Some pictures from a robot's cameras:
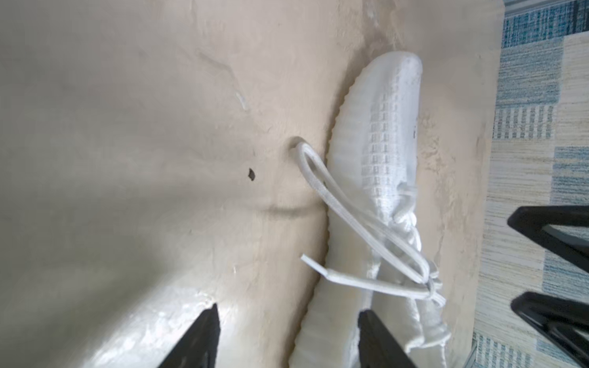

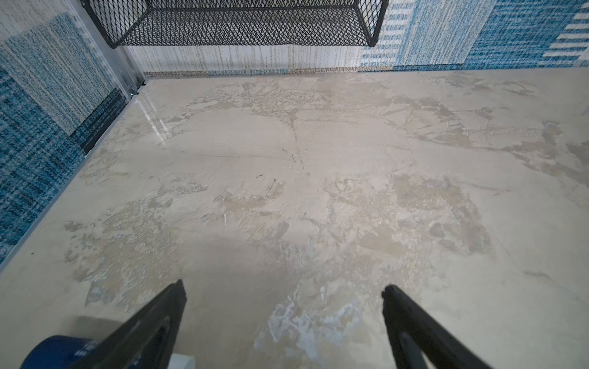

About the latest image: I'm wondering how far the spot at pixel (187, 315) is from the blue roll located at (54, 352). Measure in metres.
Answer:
0.072 metres
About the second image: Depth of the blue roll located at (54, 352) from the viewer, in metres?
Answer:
0.122 metres
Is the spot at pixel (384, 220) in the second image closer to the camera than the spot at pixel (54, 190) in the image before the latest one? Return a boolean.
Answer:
false
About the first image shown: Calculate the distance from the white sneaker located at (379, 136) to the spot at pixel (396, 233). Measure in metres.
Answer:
0.052 metres
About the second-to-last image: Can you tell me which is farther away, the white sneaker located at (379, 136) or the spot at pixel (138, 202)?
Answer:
the white sneaker located at (379, 136)
